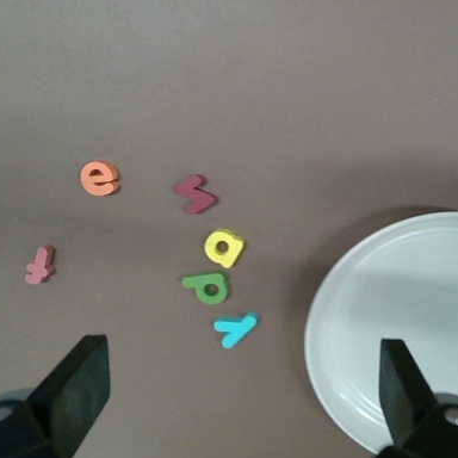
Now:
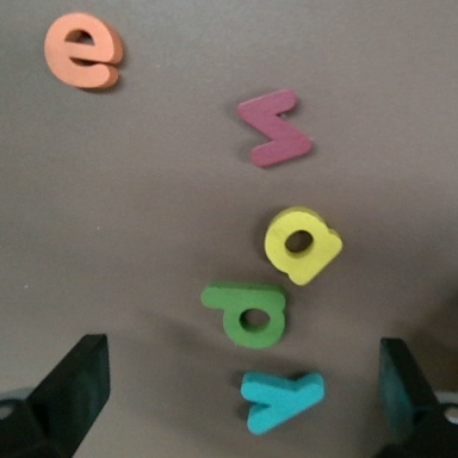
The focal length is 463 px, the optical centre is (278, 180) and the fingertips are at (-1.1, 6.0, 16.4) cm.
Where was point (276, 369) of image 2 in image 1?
[230, 313]
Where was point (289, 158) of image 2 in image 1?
[208, 206]
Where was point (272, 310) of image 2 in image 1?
[218, 283]
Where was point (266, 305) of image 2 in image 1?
[215, 281]
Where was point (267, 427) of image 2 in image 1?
[233, 343]
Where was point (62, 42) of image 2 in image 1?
[88, 176]
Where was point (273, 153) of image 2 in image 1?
[199, 205]
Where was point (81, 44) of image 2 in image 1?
[97, 175]
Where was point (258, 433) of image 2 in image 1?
[228, 347]
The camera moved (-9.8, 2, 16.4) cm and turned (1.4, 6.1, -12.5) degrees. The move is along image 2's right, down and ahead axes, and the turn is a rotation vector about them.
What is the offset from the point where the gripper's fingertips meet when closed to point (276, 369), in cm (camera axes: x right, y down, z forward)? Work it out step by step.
In image 1: (230, 313)
Lens distortion: small
Corrected for the turn = (230, 313) rotated by (-1.4, -6.1, 12.5) degrees = (149, 309)
Parallax in x = 149 - 276 = -127 px
Pixels from centre = 149 - 278 = -129 px
Depth = (focal length · move right - pixels from centre · move ahead) / parallax = (463 · (-9.8) - (-129) · 16.4) / (-127) = (-4537.4 - (-2115.6)) / (-127) = -2421.8 / (-127) = 19.1 cm
Right of the camera = (x - centre x) · depth / focal length = (276 - 278) · 19.1 / 463 = -0.1 cm
Down from the camera = (y - centre y) · depth / focal length = (369 - 180) · 19.1 / 463 = 7.8 cm
Offset = (right, down, depth) - fingertips = (-0.1, 7.8, 19.1) - (-1.1, 6.0, 16.4) = (1.0, 1.8, 2.7) cm
Is that point where the fingertips would close? no
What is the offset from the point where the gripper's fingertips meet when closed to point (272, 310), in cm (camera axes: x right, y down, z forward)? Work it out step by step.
In image 1: (218, 283)
Lens distortion: small
Corrected for the turn = (218, 283) rotated by (-1.4, -6.1, 12.5) degrees = (144, 276)
Parallax in x = 144 - 272 = -128 px
Pixels from centre = 144 - 278 = -134 px
Depth = (focal length · move right - pixels from centre · move ahead) / parallax = (463 · (-9.8) - (-134) · 16.4) / (-128) = (-4537.4 - (-2197.6)) / (-128) = -2339.8 / (-128) = 18.3 cm
Right of the camera = (x - centre x) · depth / focal length = (272 - 278) · 18.3 / 463 = -0.2 cm
Down from the camera = (y - centre y) · depth / focal length = (310 - 180) · 18.3 / 463 = 5.1 cm
Offset = (right, down, depth) - fingertips = (-0.2, 5.1, 18.3) - (-1.1, 6.0, 16.4) = (0.9, -0.9, 1.9) cm
Is that point where the fingertips would close? no
